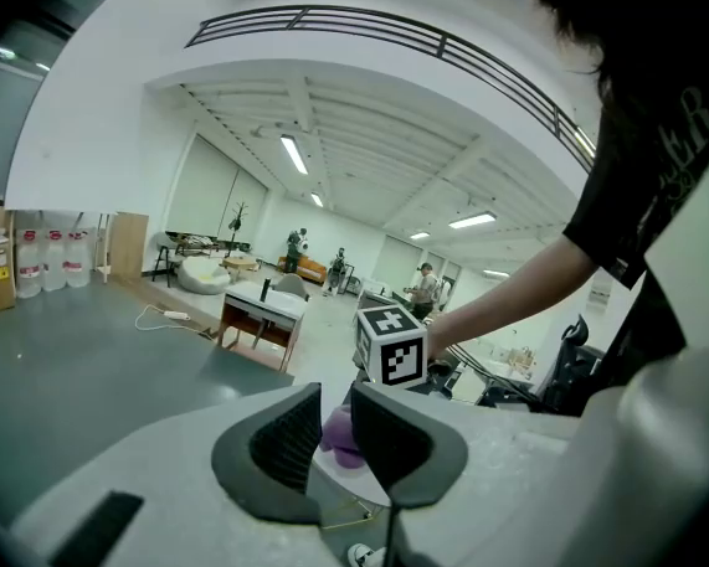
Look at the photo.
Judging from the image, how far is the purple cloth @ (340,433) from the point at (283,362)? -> 1.285 m
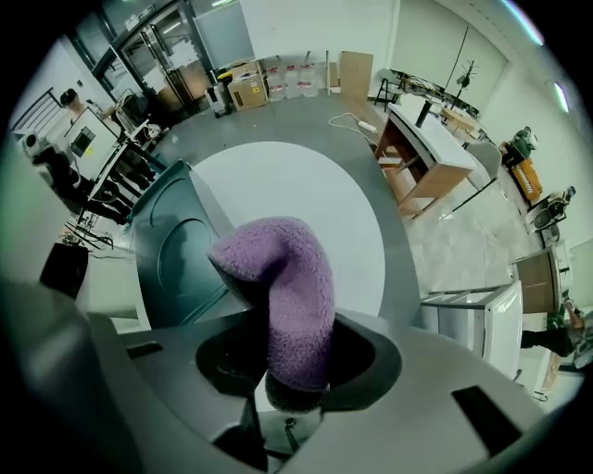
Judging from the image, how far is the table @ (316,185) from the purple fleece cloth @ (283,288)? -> 0.183 m
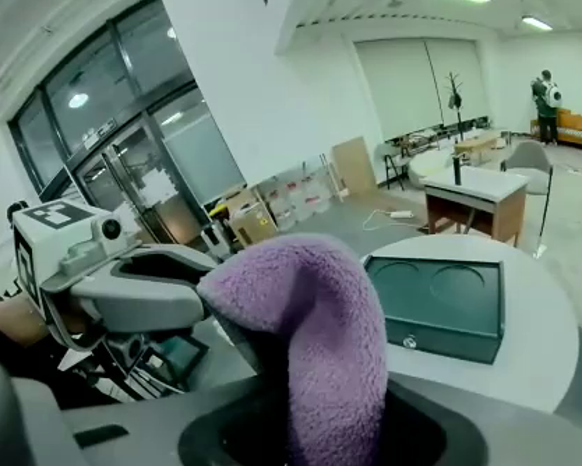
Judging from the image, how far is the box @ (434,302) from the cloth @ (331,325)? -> 0.266 m
